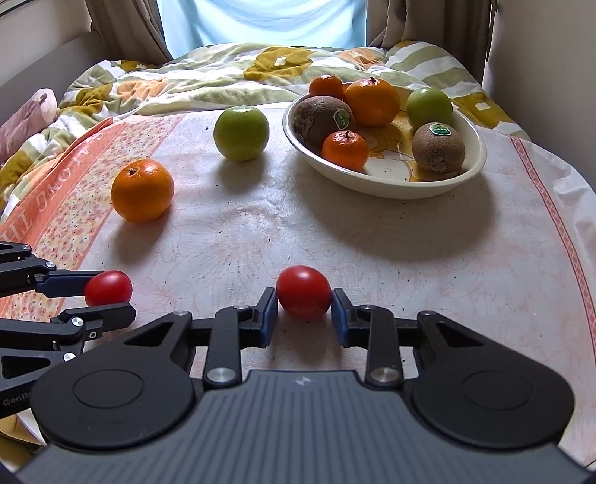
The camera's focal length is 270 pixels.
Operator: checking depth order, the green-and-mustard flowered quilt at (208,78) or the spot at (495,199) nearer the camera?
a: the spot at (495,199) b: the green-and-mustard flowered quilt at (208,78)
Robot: a
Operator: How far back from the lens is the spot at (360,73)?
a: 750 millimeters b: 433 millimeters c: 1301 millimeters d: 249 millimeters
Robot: a
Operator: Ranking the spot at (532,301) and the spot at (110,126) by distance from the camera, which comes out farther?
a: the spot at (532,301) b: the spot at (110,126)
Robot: b
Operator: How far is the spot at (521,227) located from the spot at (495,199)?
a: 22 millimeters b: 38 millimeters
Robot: b
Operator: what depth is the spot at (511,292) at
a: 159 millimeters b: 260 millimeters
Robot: a
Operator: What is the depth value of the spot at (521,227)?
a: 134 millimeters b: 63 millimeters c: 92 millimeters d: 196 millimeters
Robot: d
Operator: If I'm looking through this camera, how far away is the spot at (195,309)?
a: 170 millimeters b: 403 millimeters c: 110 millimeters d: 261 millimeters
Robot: a
